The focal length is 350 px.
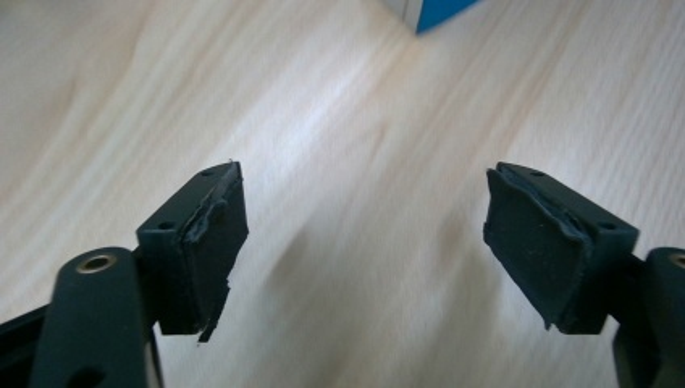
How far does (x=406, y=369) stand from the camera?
0.099 meters

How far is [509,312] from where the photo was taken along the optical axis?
0.102 metres

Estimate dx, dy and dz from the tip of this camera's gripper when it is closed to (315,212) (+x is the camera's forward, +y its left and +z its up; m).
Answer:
(0.008, 0.019, -0.004)

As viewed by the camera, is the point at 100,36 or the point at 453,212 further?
the point at 100,36

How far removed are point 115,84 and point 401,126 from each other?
4.86 inches

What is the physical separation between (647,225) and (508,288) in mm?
48

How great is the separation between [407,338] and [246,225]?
0.059 metres

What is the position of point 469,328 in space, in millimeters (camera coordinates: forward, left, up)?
(101, -37, -39)

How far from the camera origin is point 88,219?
127 millimetres

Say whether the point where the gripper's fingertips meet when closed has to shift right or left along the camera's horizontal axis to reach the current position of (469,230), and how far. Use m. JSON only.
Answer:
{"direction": "right", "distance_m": 0.031}

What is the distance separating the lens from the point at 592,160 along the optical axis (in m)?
0.116

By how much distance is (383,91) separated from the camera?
135 mm

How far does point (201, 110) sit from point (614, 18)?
167 millimetres

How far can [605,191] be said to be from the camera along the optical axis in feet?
0.367

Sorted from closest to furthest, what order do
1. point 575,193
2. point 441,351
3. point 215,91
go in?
1. point 575,193
2. point 441,351
3. point 215,91

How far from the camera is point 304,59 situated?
14.4 centimetres

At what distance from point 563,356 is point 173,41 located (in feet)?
0.616

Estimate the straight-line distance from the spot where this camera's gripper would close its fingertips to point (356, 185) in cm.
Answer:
1.2

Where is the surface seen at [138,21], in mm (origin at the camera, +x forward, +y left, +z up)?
(163, 96, 81)

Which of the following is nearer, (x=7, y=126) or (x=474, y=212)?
(x=474, y=212)

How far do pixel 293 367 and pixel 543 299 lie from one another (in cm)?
7.0

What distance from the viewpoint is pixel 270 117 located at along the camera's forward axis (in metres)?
0.135

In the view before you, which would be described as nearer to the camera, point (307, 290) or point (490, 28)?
point (307, 290)

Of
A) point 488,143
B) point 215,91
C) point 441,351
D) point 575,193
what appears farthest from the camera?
point 215,91

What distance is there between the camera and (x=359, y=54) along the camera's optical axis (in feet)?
0.467

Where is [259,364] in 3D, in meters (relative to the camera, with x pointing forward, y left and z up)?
(0.104, 0.025, -0.051)

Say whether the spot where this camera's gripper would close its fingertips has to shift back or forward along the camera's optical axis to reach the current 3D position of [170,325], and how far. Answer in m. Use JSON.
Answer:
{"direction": "back", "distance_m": 0.038}
